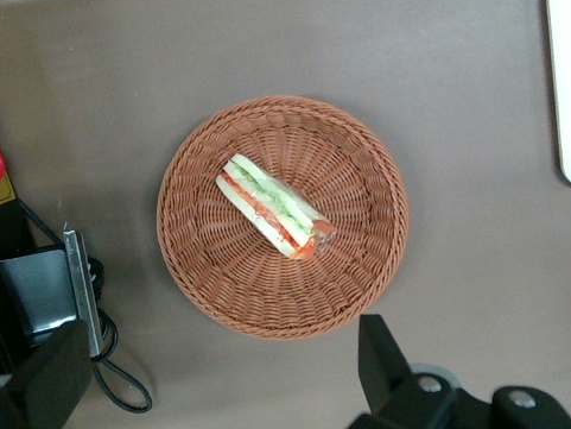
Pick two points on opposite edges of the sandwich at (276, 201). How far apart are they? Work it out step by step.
Physical size ≈ 5.6 cm
Opposite edges: (254, 224), (290, 188)
Size in the image = √((290 − 254)² + (224 − 188)²) = 51 px
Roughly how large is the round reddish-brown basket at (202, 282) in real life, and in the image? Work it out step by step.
Physical size ≈ 29.3 cm
Opposite edges: (157, 217), (408, 217)
Size in the image = 408 − 157 = 251 px
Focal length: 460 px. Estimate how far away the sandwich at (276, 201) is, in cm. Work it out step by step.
Distance = focal length × physical size / size in the image = 460 × 5.6 / 51 = 50.5 cm
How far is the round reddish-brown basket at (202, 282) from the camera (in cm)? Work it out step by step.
Distance = focal length × physical size / size in the image = 460 × 29.3 / 251 = 53.7 cm
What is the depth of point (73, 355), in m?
0.132
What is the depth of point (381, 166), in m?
0.528
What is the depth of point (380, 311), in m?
0.615
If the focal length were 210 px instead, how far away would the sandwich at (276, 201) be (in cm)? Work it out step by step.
Distance = focal length × physical size / size in the image = 210 × 5.6 / 51 = 23.1 cm
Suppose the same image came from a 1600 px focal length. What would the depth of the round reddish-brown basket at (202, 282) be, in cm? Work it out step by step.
Distance = focal length × physical size / size in the image = 1600 × 29.3 / 251 = 186.8 cm
